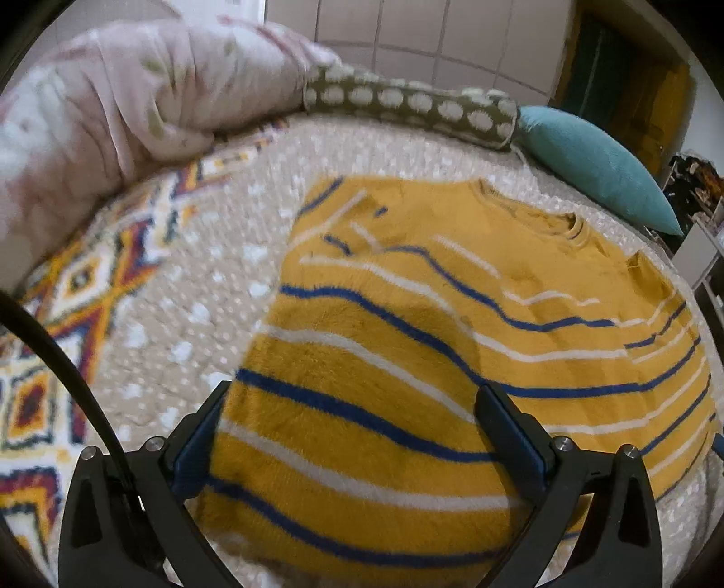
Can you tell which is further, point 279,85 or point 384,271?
point 279,85

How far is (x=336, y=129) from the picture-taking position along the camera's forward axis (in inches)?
15.36

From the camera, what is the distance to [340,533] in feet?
0.202

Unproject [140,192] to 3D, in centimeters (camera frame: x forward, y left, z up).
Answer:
(24.5, 27.2, 13.8)

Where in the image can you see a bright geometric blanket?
[68,317]

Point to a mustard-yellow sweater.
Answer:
[407,344]

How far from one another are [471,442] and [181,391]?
134mm

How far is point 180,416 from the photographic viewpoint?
0.106m

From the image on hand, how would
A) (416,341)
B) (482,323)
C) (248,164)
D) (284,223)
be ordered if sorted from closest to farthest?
1. (416,341)
2. (482,323)
3. (284,223)
4. (248,164)

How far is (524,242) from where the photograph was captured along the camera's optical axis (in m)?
0.206

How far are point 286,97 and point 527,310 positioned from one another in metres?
0.530

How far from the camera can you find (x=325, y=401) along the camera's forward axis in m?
0.082

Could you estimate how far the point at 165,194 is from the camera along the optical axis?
237 millimetres

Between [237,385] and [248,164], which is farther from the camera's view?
[248,164]

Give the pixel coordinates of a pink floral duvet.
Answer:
(113, 104)

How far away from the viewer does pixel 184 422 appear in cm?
7.2

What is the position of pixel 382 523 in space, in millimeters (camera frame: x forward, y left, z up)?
(64, -7, -66)

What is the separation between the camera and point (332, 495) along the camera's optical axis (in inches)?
2.68

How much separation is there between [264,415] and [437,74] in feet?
7.053

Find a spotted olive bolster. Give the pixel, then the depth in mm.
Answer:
(407, 102), 386 mm

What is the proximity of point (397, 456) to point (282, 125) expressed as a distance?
0.527m
